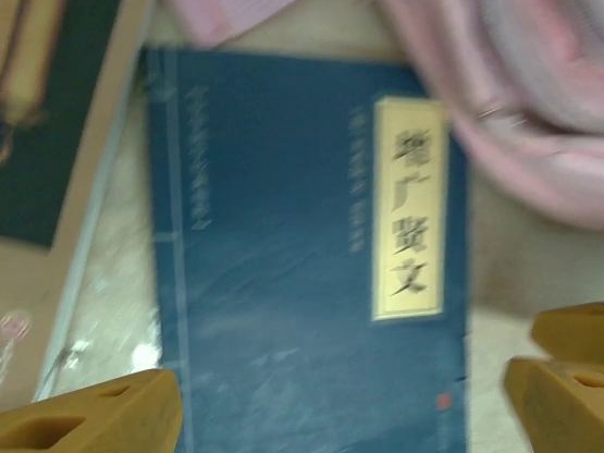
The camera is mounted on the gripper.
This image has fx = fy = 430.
(1) In the camera's view, which way, left or right, should the brown book located at [54, 113] be pushed to move it away from the gripper?
Solution: left
(2) Where, right or left, would the brown book located at [54, 113] be in a top-bottom flipped copy of the picture?
Solution: left
